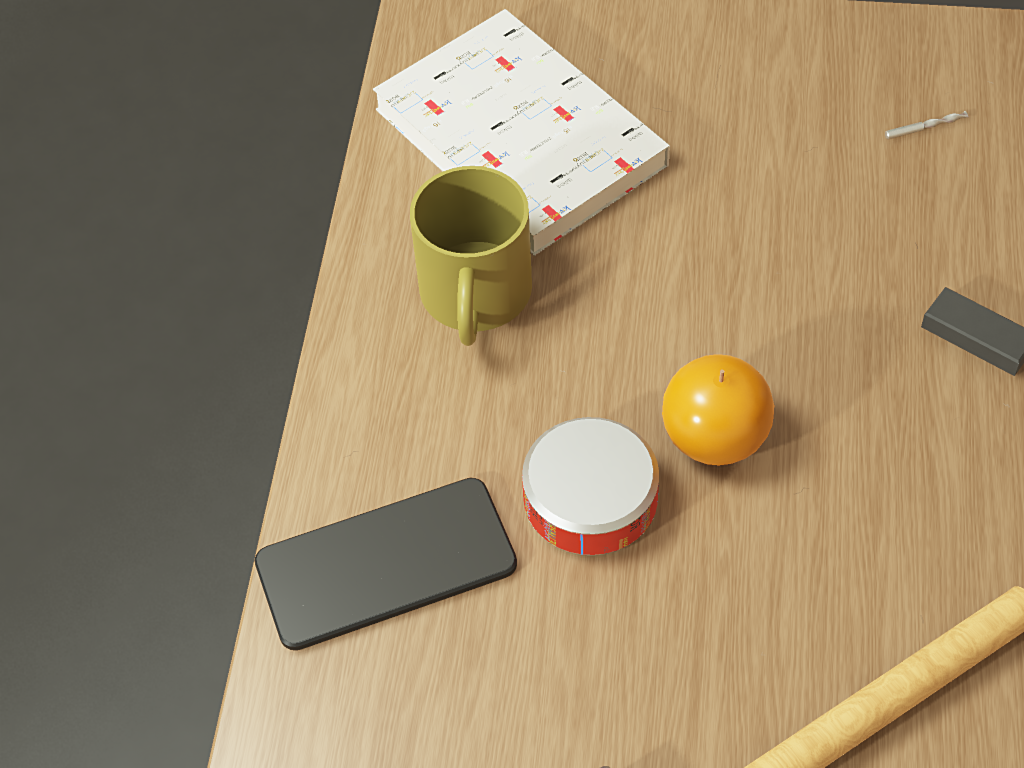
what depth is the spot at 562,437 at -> Estimated at 1.10 m.
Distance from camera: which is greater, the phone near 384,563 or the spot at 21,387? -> Farther: the spot at 21,387
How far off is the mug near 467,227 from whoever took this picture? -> It's about 1.22 m away.
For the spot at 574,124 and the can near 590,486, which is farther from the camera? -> The farther one is the spot at 574,124.
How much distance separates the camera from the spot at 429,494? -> Estimated at 1.12 m.
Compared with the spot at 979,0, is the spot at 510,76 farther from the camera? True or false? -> false
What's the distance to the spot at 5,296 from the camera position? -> The depth is 2.18 m.
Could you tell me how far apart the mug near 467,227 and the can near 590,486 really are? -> I get 0.23 m.
